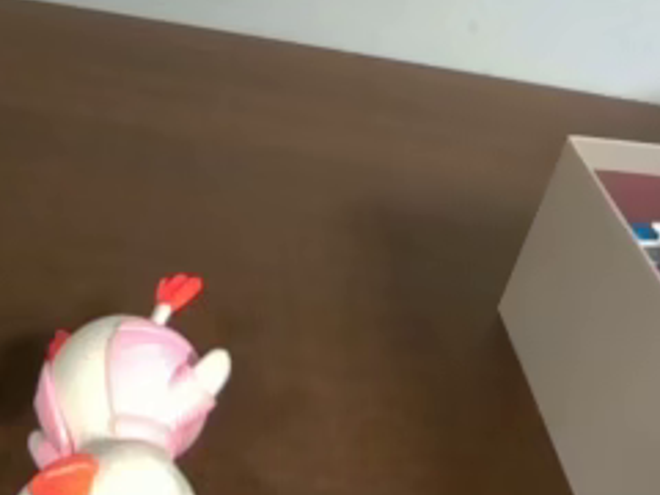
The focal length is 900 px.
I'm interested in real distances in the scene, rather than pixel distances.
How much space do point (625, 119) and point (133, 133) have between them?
0.339 meters

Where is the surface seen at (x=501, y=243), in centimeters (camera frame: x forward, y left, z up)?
(46.3, -8.6, 0.3)

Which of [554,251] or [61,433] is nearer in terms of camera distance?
[61,433]

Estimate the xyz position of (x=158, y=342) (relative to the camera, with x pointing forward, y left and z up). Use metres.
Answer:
(0.283, 0.055, -0.030)

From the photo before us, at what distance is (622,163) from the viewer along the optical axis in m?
0.372

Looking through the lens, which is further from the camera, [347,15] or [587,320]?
[347,15]

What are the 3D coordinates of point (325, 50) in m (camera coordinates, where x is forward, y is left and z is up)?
(0.617, 0.004, 0.137)

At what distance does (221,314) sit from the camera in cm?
37.6

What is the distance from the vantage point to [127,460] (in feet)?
0.799

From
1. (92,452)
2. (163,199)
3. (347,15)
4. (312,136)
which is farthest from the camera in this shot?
(347,15)

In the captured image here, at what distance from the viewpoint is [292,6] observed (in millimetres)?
608

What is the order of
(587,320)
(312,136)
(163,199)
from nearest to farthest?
(587,320)
(163,199)
(312,136)

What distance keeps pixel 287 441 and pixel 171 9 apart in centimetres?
37.5

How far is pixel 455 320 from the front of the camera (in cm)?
40.6

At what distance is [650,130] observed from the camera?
0.614m

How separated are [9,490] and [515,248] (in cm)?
27.7

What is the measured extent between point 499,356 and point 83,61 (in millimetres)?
307

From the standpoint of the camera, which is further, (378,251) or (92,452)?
(378,251)

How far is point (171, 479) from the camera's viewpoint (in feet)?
0.806

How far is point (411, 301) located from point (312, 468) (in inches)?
4.45

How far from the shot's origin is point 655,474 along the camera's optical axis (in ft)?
0.930

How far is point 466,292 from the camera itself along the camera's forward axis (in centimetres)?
42.4

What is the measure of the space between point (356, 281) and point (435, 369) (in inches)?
2.32
